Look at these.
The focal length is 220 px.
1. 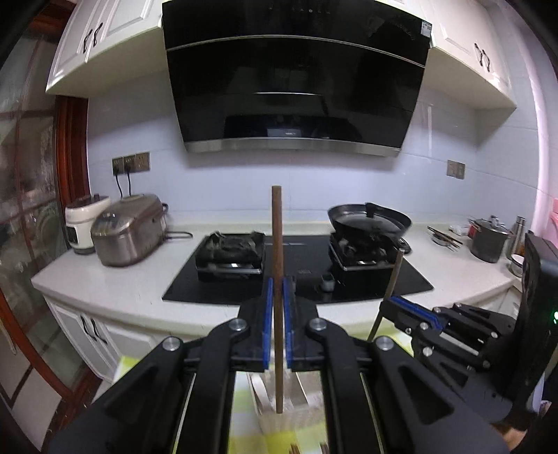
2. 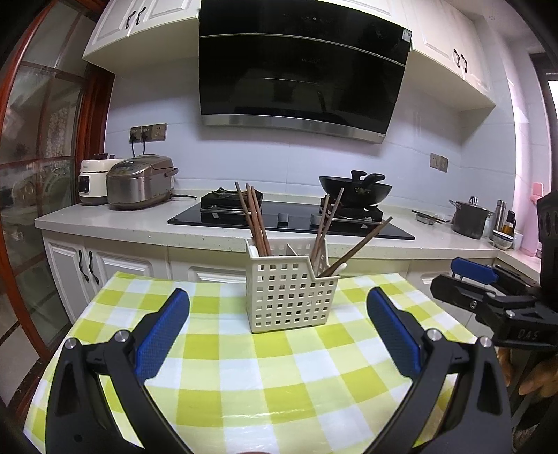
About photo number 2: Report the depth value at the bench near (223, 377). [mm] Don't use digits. Two hundred thirty-nine millimetres
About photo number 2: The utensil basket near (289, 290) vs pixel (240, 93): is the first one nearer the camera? Yes
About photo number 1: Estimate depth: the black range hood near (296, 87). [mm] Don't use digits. Six hundred one millimetres
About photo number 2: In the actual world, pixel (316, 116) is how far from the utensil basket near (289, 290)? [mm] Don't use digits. Eight hundred forty millimetres
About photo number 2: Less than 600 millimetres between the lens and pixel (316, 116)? No
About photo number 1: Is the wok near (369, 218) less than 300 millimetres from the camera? No
